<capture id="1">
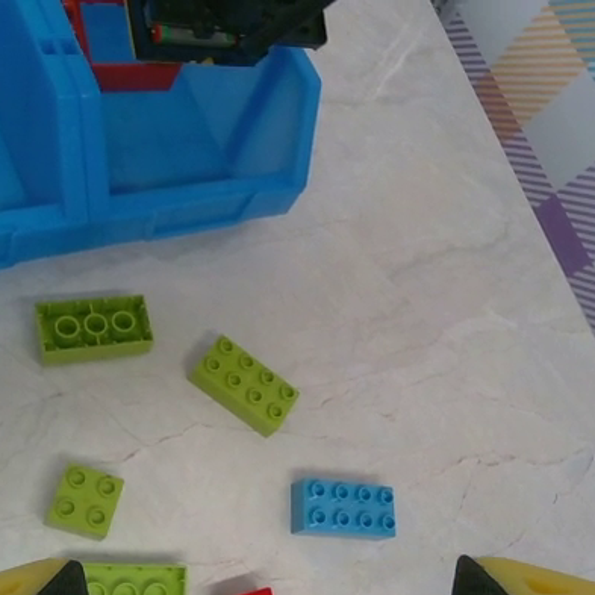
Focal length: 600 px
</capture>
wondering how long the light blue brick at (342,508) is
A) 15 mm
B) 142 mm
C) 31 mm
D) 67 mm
D

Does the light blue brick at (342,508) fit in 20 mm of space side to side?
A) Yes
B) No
B

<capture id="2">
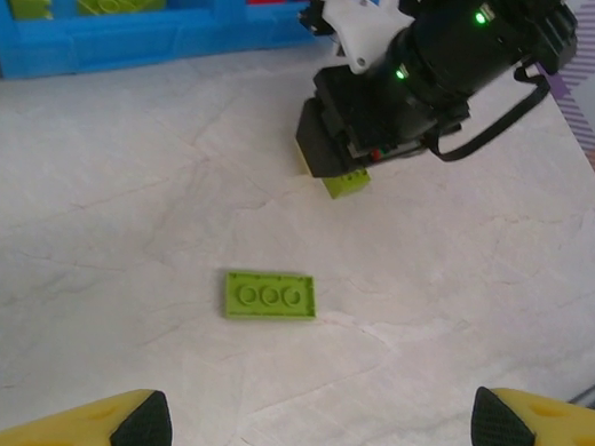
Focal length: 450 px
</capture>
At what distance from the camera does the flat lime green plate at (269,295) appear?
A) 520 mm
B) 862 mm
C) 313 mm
C

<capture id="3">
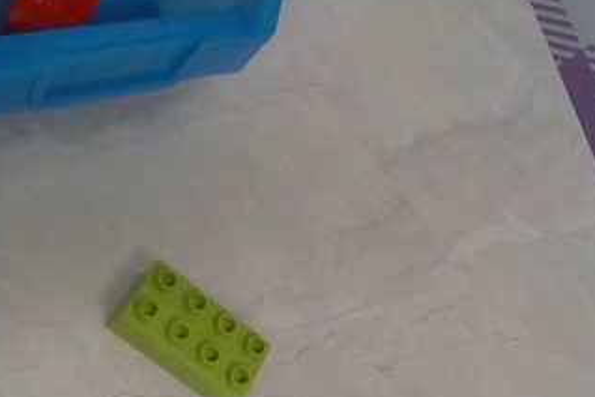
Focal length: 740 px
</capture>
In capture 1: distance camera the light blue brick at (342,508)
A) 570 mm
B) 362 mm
B

